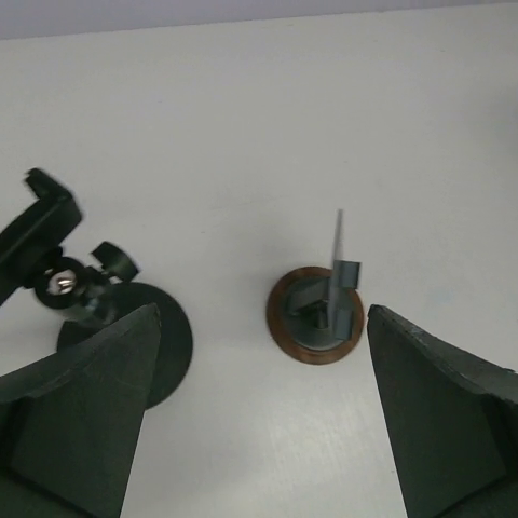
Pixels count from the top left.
Input: Question for the scene: gripper goes 3 cm ahead in its facing direction — is the clamp-type holder near (8, 254) still beyond it?
Output: Yep
Input: Does the end effector have to travel left to line up with the clamp-type holder near (8, 254)?
Output: Yep
